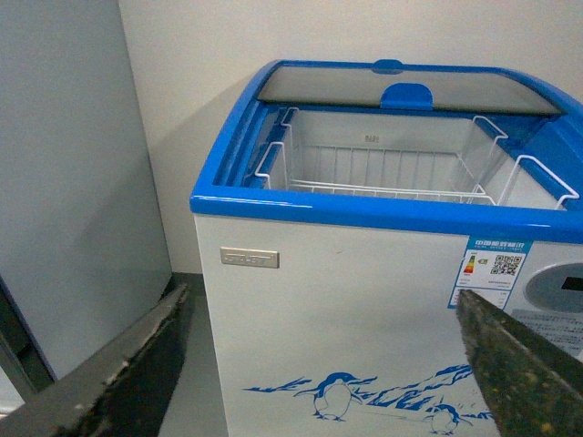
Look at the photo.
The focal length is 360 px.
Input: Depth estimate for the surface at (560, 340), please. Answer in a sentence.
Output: The estimated depth of the surface at (560, 340) from the camera is 44.0 cm.
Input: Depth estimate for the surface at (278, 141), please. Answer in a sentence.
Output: The estimated depth of the surface at (278, 141) from the camera is 63.2 cm.
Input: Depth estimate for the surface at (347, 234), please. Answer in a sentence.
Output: The estimated depth of the surface at (347, 234) from the camera is 39.4 cm.
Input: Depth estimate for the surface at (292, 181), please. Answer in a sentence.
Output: The estimated depth of the surface at (292, 181) from the camera is 72.4 cm.
